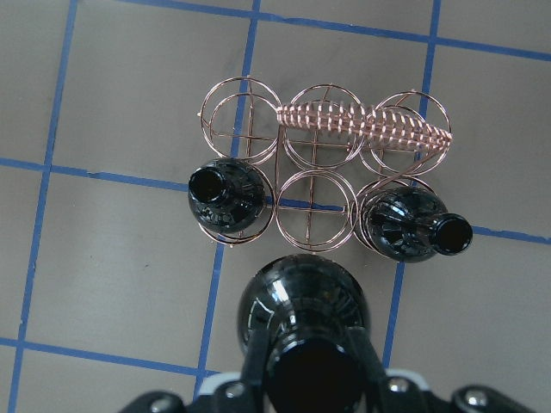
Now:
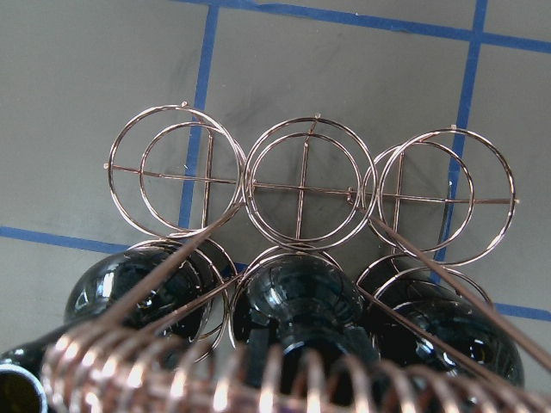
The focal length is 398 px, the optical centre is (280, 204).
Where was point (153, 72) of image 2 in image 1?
[212, 64]
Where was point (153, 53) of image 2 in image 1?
[212, 51]
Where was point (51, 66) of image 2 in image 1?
[139, 59]
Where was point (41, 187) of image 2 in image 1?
[131, 144]
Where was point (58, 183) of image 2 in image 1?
[143, 141]
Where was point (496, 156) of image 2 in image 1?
[448, 120]
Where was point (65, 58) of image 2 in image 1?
[149, 54]
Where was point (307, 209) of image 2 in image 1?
[319, 157]
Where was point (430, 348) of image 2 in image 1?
[398, 205]
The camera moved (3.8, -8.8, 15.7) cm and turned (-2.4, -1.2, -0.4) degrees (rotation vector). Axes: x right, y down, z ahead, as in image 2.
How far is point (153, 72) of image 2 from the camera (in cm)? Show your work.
Same point in image 1: (212, 64)
Lens distortion: small
Without the rotation = (212, 64) rotated by (2.4, 1.2, 0.4) degrees = (221, 45)
Disparity in x = 221 − 153 = 68 px
Pixels from centre = 221 − 280 = -59 px
Depth = (focal length × move right − pixels from centre × move ahead) / disparity = (398 × 3.8 − (-59) × 15.7) / 68 = (1512.4 − (-926.3)) / 68 = 2438.7 / 68 = 35.9 cm
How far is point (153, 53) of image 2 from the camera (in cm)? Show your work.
Same point in image 1: (212, 51)
Lens distortion: small
Without the rotation = (212, 51) rotated by (2.4, 1.2, 0.4) degrees = (221, 32)
Disparity in x = 221 − 153 = 68 px
Pixels from centre = 221 − 280 = -59 px
Depth = (focal length × move right − pixels from centre × move ahead) / disparity = (398 × 3.8 − (-59) × 15.7) / 68 = (1512.4 − (-926.3)) / 68 = 2438.7 / 68 = 35.9 cm
